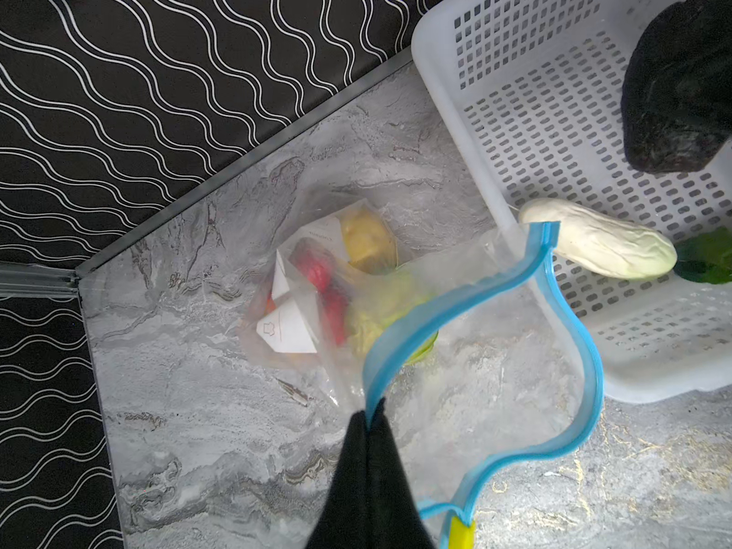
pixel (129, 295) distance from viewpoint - 47.3 cm
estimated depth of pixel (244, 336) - 41.3 cm
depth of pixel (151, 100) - 35.0 cm
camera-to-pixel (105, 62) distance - 30.1 cm
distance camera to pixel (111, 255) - 51.8 cm
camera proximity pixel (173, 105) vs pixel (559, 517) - Pixel (559, 517)
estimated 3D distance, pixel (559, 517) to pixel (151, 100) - 59.3 cm
